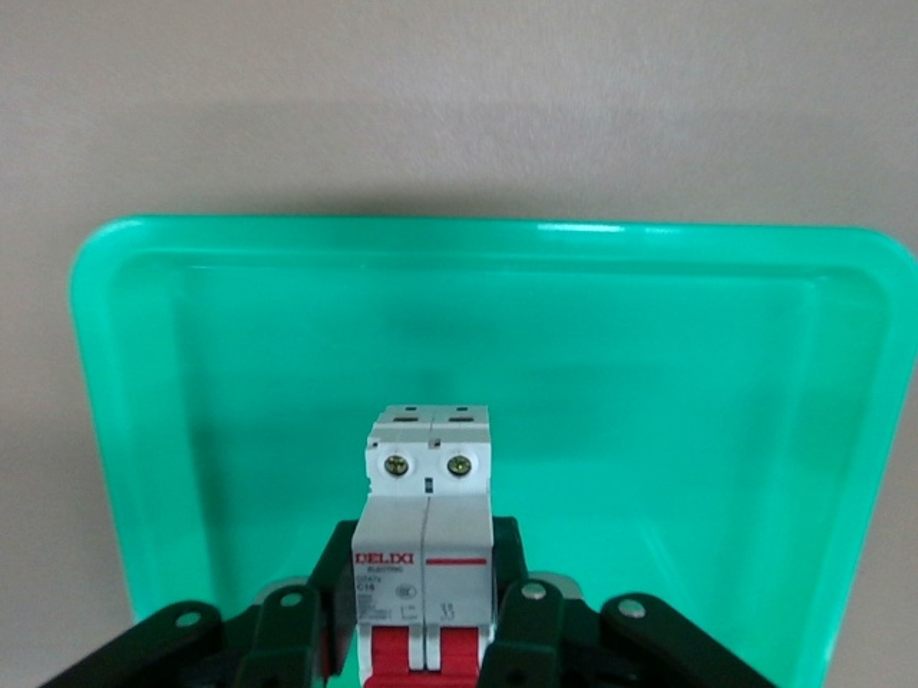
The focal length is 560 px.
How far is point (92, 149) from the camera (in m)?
0.223
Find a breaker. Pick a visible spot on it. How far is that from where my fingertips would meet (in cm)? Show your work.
Where the fingertips would meet: pixel (425, 548), depth ≈ 16.4 cm
Breaker: pixel (422, 543), depth ≈ 13.9 cm
Ahead = object depth - fingertip depth = 13.9 - 16.4 = -2.5 cm
Right of the fingertips ≈ 0.1 cm
Down from the fingertips ≈ -1.0 cm
Straight-line distance = √(ahead² + right² + down²) = √((-2.5)² + 0.1² + (-1.0)²) = 2.7 cm
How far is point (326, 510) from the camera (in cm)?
27.4
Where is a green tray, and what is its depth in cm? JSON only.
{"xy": [693, 386], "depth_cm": 25.0}
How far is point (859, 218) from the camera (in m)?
0.227
